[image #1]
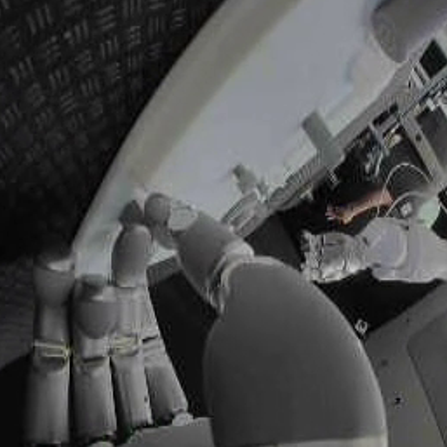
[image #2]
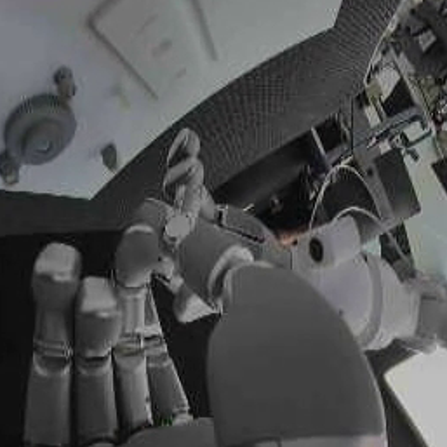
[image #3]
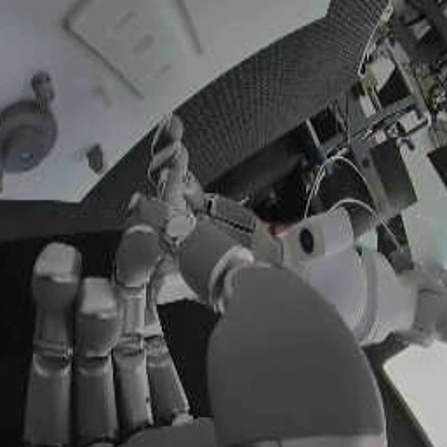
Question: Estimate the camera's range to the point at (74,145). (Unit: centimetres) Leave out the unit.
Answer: 20.8

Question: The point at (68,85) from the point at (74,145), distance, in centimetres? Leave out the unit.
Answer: 7.1

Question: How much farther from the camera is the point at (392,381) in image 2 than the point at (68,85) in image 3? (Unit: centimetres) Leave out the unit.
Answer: 158.5

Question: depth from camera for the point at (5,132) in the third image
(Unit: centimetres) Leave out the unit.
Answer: 12.1

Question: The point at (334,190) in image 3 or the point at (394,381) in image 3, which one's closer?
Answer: point at (334,190) in image 3

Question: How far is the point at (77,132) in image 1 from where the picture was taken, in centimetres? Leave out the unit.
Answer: 7.5

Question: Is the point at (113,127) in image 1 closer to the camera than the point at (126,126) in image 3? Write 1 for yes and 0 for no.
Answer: 1

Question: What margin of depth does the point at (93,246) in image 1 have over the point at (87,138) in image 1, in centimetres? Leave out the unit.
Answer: 4.8

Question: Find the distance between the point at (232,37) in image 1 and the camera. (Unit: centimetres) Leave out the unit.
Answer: 7.8

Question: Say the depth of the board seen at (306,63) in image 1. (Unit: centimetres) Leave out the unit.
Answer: 11.0

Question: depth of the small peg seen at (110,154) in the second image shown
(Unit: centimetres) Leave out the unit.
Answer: 24.3

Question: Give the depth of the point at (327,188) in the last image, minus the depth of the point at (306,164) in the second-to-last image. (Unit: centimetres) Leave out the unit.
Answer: -21.2

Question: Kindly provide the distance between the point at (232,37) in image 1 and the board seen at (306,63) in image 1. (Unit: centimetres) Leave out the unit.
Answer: 5.2

